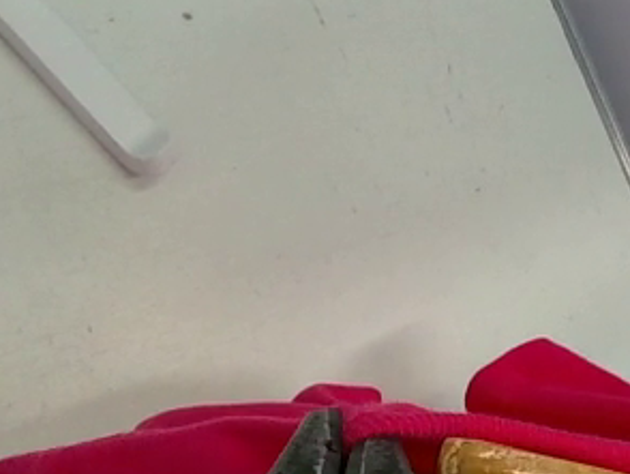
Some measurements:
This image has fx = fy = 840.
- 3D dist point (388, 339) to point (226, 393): 5.4 in
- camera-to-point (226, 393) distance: 21.6 in
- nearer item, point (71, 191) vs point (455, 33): point (71, 191)
